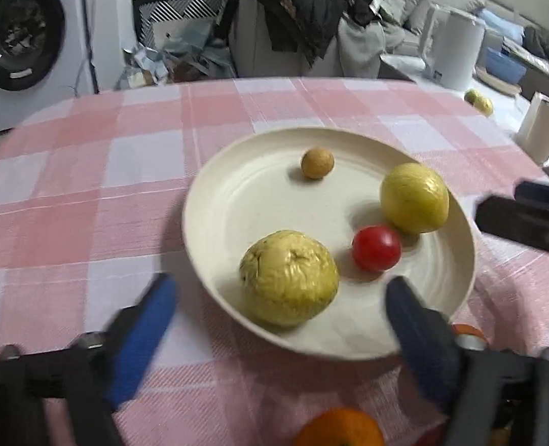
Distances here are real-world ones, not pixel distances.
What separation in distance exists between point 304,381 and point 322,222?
0.360 feet

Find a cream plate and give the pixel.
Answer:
[238, 200]

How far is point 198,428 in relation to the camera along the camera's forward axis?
124mm

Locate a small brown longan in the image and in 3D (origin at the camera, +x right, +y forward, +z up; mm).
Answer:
(317, 163), at (33, 233, 45)

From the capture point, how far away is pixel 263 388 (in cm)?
14.2

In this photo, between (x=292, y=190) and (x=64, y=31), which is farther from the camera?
(x=64, y=31)

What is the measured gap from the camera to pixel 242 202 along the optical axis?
21.8 centimetres

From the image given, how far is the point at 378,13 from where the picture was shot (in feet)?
3.210

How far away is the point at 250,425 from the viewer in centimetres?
12.8

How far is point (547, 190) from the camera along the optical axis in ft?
0.499

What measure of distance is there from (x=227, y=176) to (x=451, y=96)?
43.0 centimetres

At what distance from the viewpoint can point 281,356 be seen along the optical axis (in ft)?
0.508

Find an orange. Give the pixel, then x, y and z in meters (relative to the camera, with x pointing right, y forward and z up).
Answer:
[337, 445], at (0.024, 0.099, -0.089)

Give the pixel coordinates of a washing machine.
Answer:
[25, 28]

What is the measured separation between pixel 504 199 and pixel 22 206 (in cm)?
33.0

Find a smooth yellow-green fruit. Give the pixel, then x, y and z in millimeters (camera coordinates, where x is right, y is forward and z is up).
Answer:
(413,196), at (89, 184, 15)

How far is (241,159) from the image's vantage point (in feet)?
0.764

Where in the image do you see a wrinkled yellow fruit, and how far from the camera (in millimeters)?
(288,277), 136 millimeters

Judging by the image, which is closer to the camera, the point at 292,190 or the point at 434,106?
the point at 292,190

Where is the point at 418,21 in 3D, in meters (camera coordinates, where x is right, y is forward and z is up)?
(0.683, 1.125, 0.931)

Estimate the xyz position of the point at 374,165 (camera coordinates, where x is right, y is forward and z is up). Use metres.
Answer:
(0.086, 0.255, 0.048)

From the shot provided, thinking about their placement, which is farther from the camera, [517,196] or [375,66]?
[375,66]

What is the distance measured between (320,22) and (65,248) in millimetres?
1002
